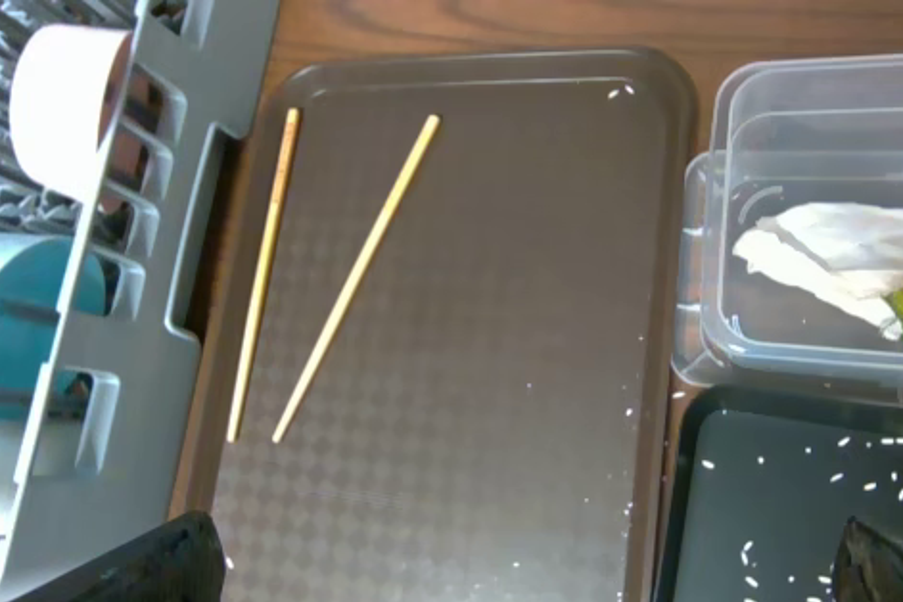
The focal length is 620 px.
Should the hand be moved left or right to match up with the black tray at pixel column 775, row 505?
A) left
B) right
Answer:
B
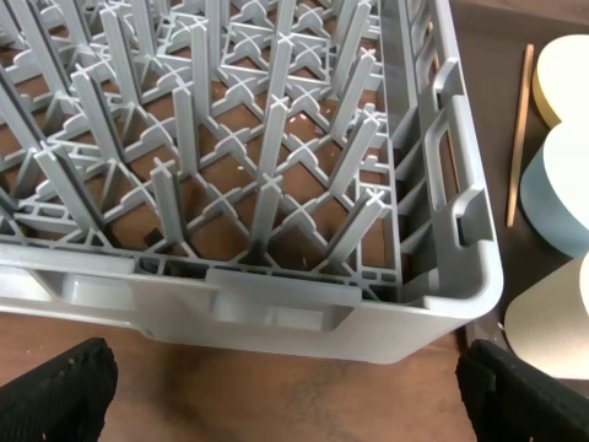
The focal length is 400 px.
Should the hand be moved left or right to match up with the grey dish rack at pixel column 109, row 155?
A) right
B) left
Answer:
B
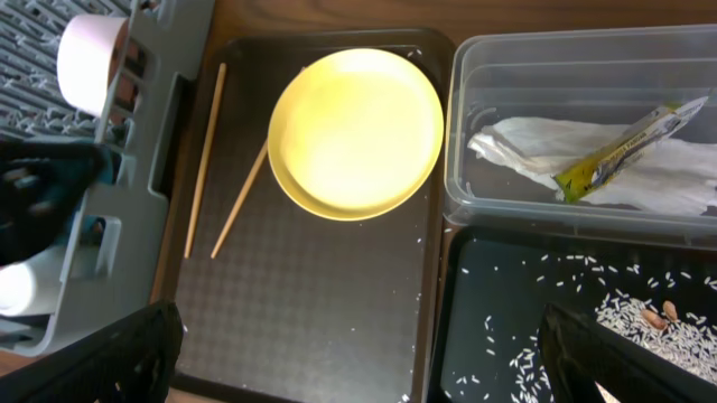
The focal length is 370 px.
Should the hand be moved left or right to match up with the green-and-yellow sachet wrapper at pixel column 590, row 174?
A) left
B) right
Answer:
B
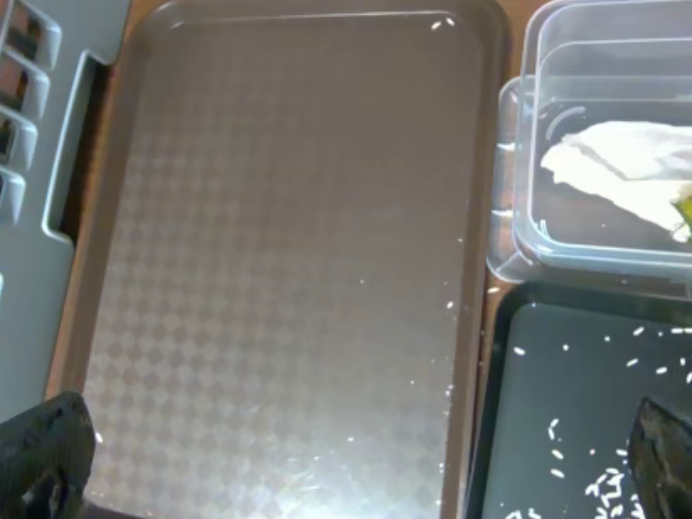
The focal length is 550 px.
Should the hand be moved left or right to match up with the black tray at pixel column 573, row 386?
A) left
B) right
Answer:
B
